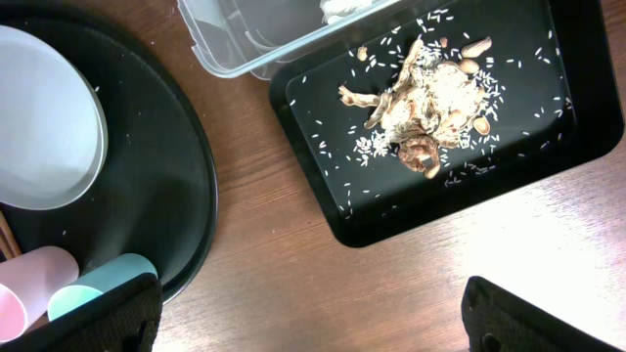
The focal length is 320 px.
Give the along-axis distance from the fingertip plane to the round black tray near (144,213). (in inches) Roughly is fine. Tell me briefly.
About 9 inches, forward only.
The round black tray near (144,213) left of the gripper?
Yes
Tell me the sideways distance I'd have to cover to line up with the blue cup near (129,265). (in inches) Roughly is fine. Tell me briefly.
Approximately 8 inches to the left.
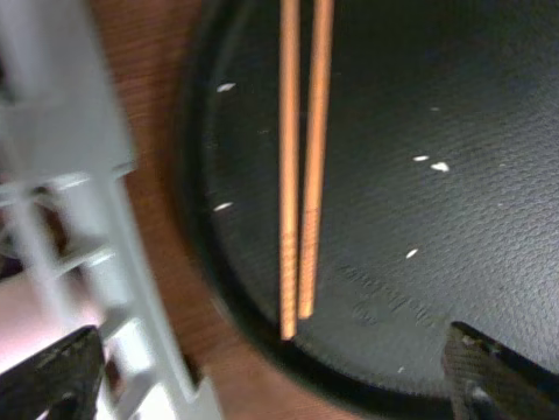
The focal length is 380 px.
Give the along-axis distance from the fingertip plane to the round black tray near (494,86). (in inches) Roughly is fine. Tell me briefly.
About 6 inches, forward only.
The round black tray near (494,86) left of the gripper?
No
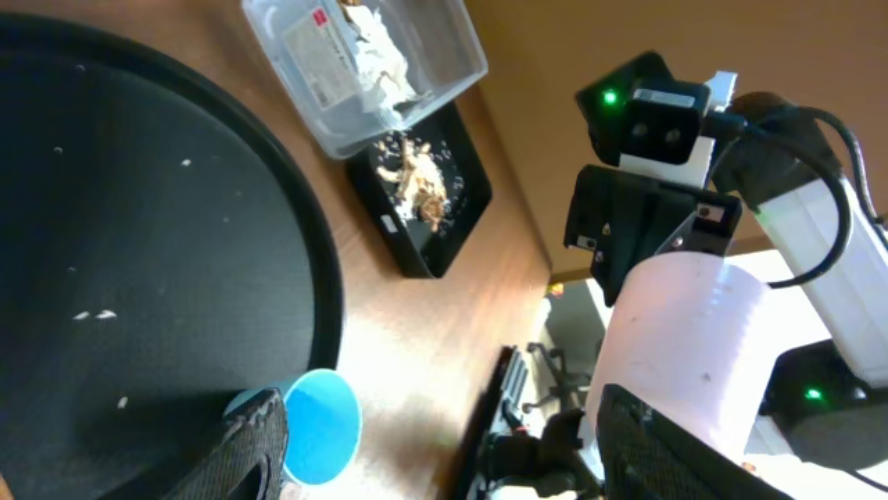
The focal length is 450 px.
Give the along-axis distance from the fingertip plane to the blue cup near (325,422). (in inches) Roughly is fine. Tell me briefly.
About 7 inches, forward only.
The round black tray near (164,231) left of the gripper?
Yes
